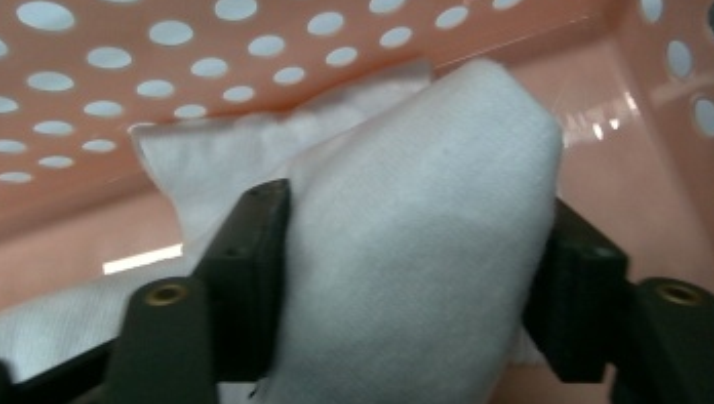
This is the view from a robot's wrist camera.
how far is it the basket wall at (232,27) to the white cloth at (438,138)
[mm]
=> 53
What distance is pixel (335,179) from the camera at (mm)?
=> 84
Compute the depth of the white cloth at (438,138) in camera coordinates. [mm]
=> 74
